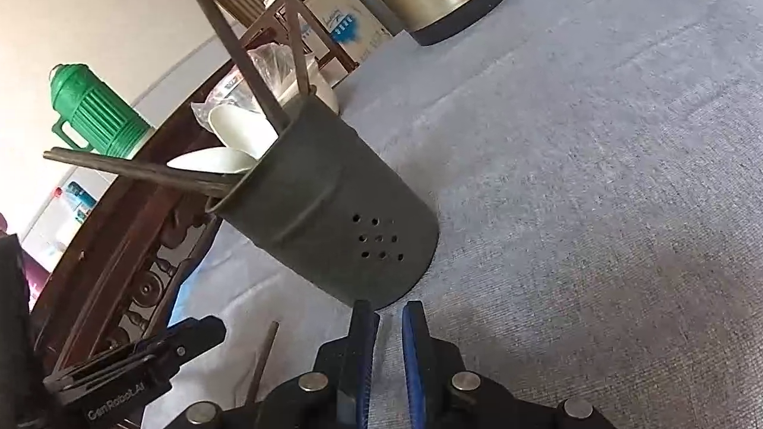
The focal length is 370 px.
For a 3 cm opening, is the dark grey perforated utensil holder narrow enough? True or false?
false
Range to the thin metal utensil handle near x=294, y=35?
14.7 cm
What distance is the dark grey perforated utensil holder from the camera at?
15.1 cm
